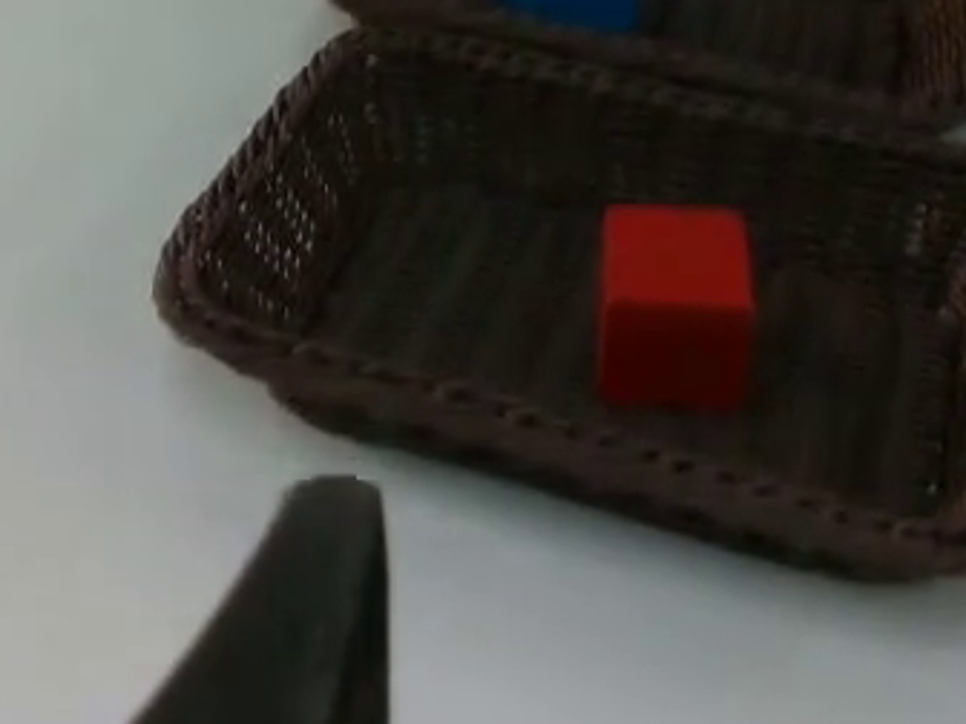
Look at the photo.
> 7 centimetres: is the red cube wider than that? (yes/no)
no
